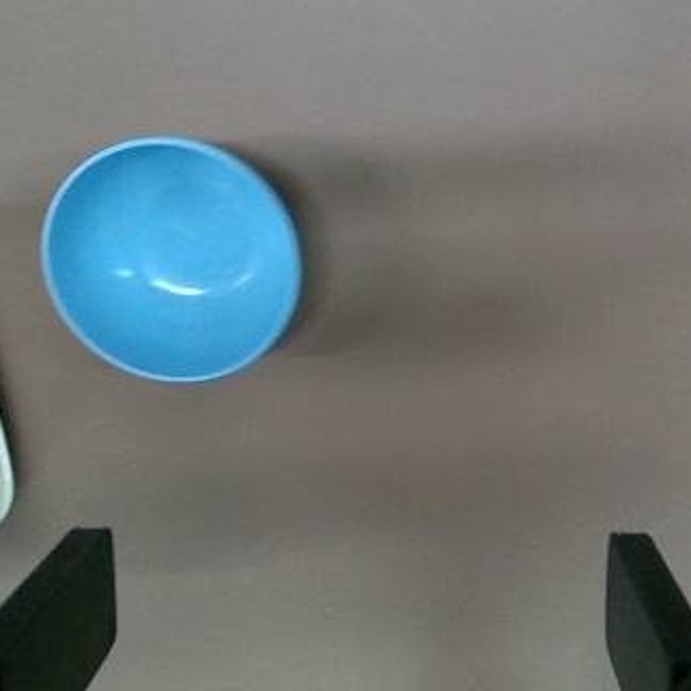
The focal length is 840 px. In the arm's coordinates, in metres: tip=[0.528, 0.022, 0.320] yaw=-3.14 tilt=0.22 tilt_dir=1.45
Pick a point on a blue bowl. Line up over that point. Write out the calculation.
Blue bowl: at (168, 242)
Where the gripper would land: (413, 173)
Gap right in the image ≈ -0.140 m
Gap up in the image ≈ -0.036 m
Image right, in the arm's axes = (cos(yaw), sin(yaw)) = (cos(-3.14), sin(-3.14)) = (-1.000, -0.002)
Image up, in the arm's axes = (-sin(yaw), cos(yaw)) = (0.002, -1.000)
Move = gap right × image right + gap up × image up = -0.140 × (-1.000, -0.002) + (-0.036) × (0.002, -1.000) = (0.140, 0.036) m
Goal = tip + move = (0.528, 0.022) + (0.140, 0.036) = (0.668, 0.058) m
Distance to move = √(0.140² + 0.036²) = 0.145 m
Already lined up (within 0.02 m)? 0.145 ≥ 0.02, so no
